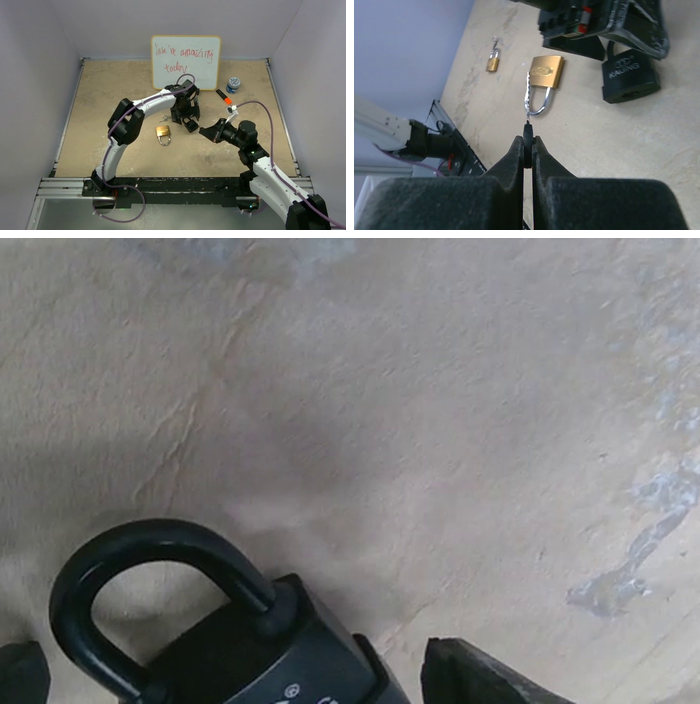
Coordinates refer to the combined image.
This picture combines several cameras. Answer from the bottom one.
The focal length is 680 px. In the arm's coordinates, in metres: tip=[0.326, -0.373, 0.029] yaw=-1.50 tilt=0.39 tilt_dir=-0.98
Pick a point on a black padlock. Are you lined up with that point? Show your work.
Black padlock: pixel (256, 690)
Spot straight below the gripper: (237, 652)
Gap right in the image: about 0.001 m
Gap up in the image: about -0.002 m
Image right, in the arm's axes = (cos(yaw), sin(yaw)) = (cos(-1.50), sin(-1.50)) = (0.071, -0.997)
Image up, in the arm's axes = (-sin(yaw), cos(yaw)) = (0.997, 0.071)
Move = gap right * image right + gap up * image up = 0.001 * (0.071, -0.997) + (-0.002) * (0.997, 0.071) = (-0.002, -0.001) m
Target = tip + move = (0.326, -0.373) + (-0.002, -0.001) = (0.324, -0.374) m
Distance to move = sqrt((-0.002)^2 + (-0.001)^2) = 0.002 m
Lined up (within 0.02 m)? 0.002 < 0.02, so yes
